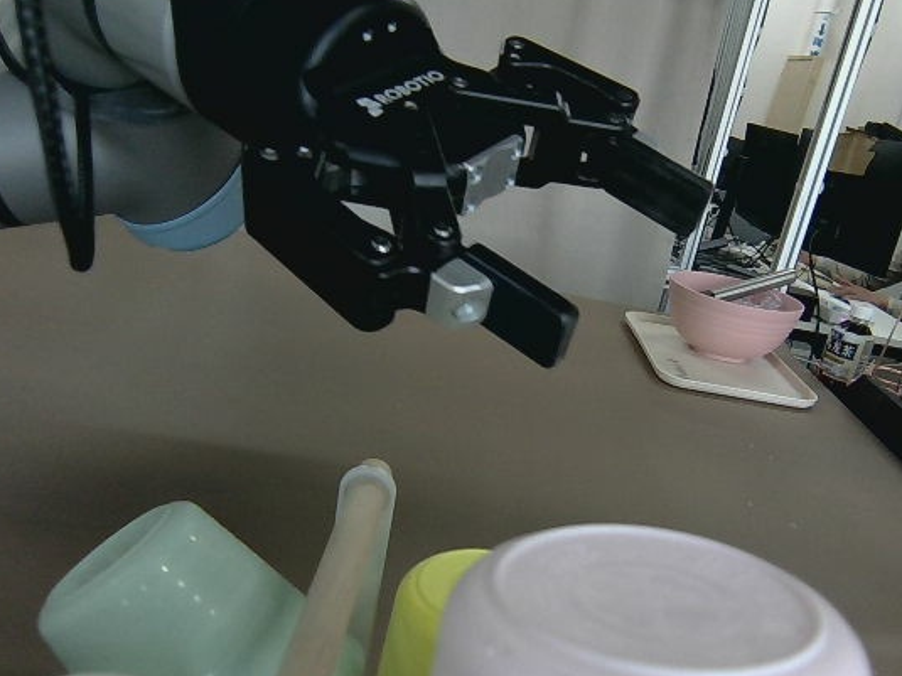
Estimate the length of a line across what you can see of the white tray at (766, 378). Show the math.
Actual span ~ 25.9 cm
Edge pixels: (638, 340), (815, 401)
Span in pixels = sqrt((815 - 638)**2 + (401 - 340)**2) = 187 px
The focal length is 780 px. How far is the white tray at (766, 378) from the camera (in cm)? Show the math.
Depth = focal length * actual span / span in pixels = 780 * 25.9 / 187 = 108.0 cm
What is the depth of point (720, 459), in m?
0.81
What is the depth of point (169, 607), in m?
0.23
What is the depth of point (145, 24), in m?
0.26
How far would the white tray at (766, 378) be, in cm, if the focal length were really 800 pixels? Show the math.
Depth = focal length * actual span / span in pixels = 800 * 25.9 / 187 = 110.8 cm
